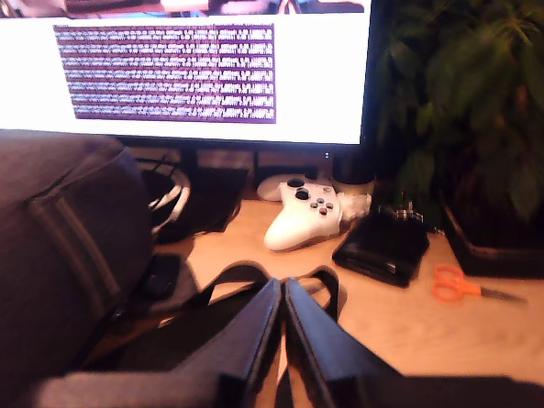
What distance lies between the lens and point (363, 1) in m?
0.42

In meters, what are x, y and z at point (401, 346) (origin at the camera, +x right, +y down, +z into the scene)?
(0.129, 0.142, 0.415)

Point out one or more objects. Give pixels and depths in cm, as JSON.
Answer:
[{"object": "black strap", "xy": [242, 290], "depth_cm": 46.1}, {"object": "black case", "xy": [383, 248], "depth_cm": 51.4}, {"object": "backpack", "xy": [49, 258], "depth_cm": 34.3}, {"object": "white game controller", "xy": [301, 215], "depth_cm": 54.1}]

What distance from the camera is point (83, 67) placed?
0.51 m

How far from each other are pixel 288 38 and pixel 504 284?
375 mm

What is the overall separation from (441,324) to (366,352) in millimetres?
398

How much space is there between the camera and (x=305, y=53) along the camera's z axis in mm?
458

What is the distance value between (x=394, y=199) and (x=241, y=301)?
10.31 inches

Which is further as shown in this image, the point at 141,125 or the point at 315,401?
the point at 141,125

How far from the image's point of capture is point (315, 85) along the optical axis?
0.47 meters

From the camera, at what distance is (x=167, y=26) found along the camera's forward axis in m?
0.47

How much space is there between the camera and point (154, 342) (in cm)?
39.2

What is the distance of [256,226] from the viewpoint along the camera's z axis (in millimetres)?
586

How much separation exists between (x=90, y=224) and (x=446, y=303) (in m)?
0.38

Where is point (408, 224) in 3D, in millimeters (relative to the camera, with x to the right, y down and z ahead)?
(184, 27, 556)

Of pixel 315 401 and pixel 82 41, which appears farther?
pixel 82 41

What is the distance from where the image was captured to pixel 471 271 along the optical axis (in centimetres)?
49.2

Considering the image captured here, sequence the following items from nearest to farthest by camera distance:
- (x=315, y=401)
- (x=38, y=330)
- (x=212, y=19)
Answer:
1. (x=315, y=401)
2. (x=38, y=330)
3. (x=212, y=19)
